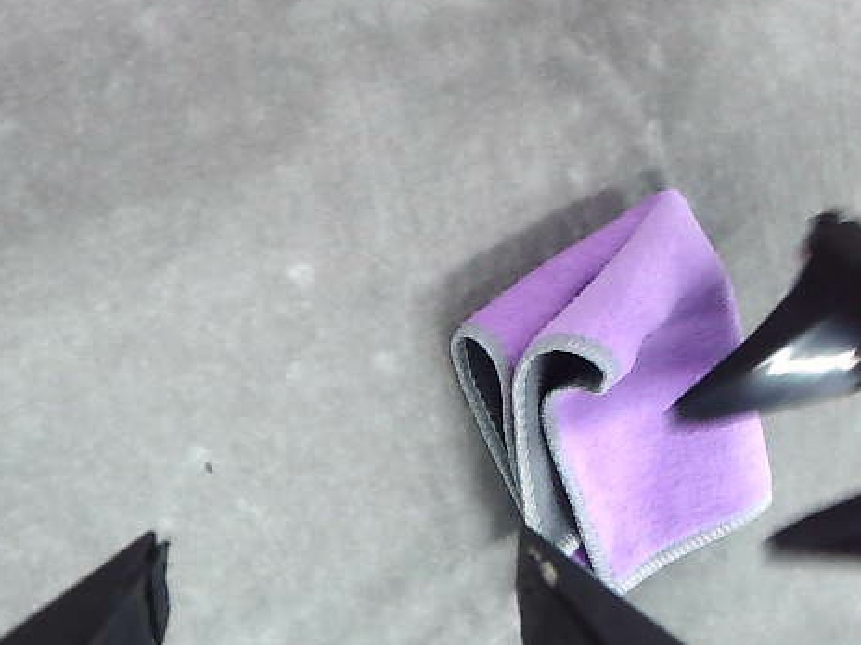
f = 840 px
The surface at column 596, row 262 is 1.8 cm above the table.
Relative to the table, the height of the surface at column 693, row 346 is 3.3 cm.
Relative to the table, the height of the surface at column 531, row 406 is 2.7 cm.
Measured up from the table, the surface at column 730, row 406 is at 7.2 cm.
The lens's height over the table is 25.9 cm.
